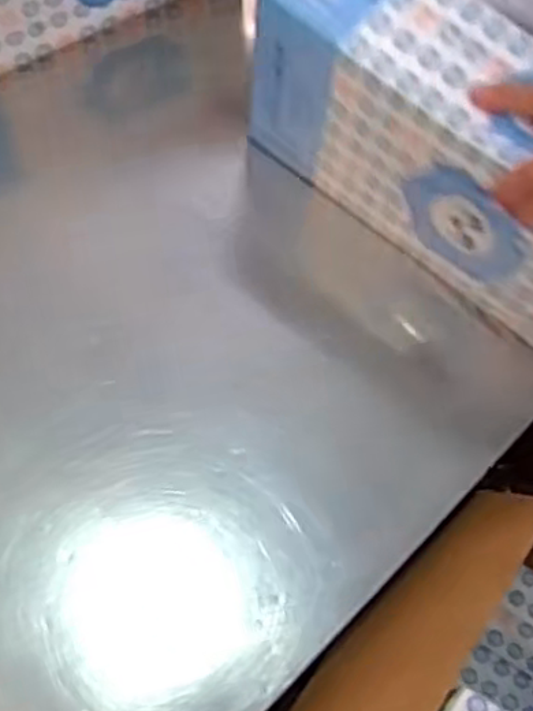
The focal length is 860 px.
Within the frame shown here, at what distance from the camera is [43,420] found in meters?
0.683

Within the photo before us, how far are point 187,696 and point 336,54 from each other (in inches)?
18.09

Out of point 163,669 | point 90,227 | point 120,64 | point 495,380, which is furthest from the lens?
point 90,227

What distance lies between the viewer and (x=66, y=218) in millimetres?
958

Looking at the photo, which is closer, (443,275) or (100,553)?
(100,553)

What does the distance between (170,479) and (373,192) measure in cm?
27.6

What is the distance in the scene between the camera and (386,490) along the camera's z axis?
67.9 centimetres

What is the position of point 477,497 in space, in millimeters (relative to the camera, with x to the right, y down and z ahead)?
(171, 117, 702)

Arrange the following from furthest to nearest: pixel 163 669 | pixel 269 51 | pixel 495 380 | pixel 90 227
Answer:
pixel 90 227
pixel 495 380
pixel 269 51
pixel 163 669

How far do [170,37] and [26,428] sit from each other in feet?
1.301

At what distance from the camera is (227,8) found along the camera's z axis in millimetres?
854

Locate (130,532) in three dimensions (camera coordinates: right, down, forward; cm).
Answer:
(-10.8, 14.0, 66.5)

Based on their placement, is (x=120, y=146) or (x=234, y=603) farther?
(x=120, y=146)

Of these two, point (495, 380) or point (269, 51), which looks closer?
point (269, 51)

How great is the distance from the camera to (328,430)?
701 millimetres

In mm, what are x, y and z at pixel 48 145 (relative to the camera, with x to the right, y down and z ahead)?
(-222, -206, 917)

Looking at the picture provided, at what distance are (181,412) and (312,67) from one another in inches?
10.55

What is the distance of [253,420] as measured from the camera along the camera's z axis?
2.319 feet

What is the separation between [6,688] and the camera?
0.611 meters

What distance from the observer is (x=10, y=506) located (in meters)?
0.660

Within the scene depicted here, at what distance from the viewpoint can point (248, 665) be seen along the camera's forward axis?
0.611 meters

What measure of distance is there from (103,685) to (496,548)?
0.323 m

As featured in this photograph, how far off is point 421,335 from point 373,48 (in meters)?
0.281
